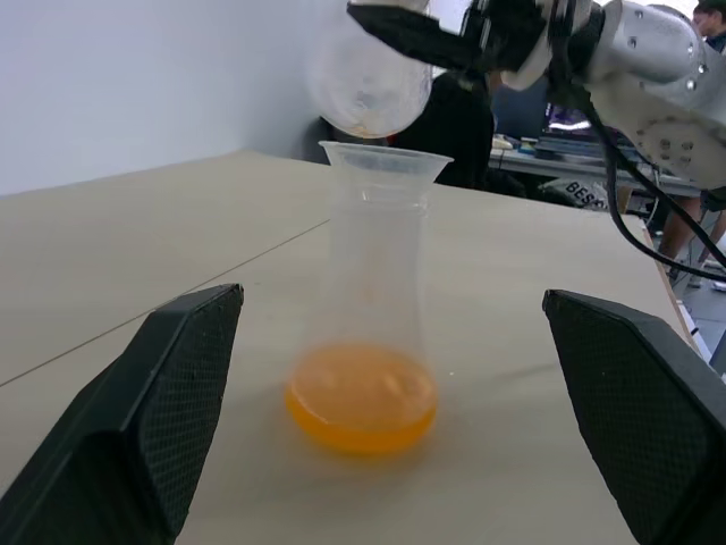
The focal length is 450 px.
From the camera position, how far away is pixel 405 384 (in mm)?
250

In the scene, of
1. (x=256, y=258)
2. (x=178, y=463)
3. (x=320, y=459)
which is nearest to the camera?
(x=178, y=463)

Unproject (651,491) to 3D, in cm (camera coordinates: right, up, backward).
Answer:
(4.3, -3.2, -6.6)

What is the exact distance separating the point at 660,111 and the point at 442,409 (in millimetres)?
220

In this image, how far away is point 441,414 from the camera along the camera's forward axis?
0.817ft

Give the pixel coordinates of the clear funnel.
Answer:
[385,164]

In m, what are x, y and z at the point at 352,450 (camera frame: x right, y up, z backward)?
(-0.005, -0.086, -0.218)

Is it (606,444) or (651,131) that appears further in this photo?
(651,131)

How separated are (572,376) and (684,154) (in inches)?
10.48

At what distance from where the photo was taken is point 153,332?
0.07 metres

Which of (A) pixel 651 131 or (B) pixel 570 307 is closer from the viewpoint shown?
(B) pixel 570 307

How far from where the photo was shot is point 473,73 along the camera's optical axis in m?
0.27

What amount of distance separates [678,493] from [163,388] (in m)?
0.07

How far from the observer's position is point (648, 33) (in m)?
0.25

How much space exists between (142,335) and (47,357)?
0.26 m

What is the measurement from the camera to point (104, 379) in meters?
0.06

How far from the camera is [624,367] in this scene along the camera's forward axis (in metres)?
0.07

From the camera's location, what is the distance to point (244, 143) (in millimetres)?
862
